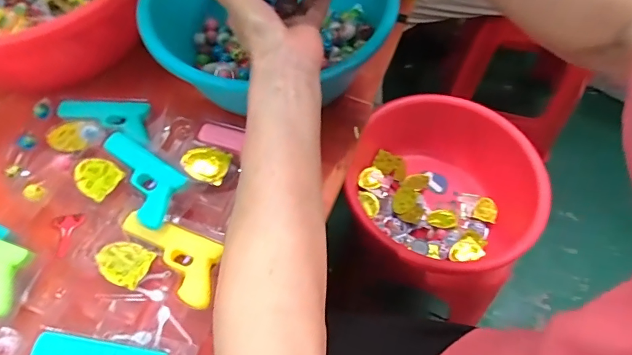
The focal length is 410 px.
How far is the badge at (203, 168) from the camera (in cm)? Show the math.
Edges: (183, 155), (227, 171)
True span ≈ 5.1 cm
Span in pixels = √((227 − 183)² + (171 − 155)²) = 47 px
Depth = focal length × true span ÷ span in pixels = 410 × 5.1 ÷ 47 = 44.5 cm
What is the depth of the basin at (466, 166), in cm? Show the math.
Edges: (343, 186), (550, 186)
True span ≈ 35.5 cm
Span in pixels = 550 − 343 = 207 px
Depth = focal length × true span ÷ span in pixels = 410 × 35.5 ÷ 207 = 70.3 cm
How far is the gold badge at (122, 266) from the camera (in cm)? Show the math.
Edges: (99, 250), (146, 274)
True span ≈ 5.0 cm
Span in pixels = √((146 − 99)² + (274 − 250)²) = 53 px
Depth = focal length × true span ÷ span in pixels = 410 × 5.0 ÷ 53 = 38.7 cm
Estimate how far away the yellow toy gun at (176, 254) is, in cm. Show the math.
Edges: (122, 224), (218, 262)
True span ≈ 9.9 cm
Span in pixels = √((218 − 122)² + (262 − 224)²) = 103 px
Depth = focal length × true span ÷ span in pixels = 410 × 9.9 ÷ 103 = 39.4 cm
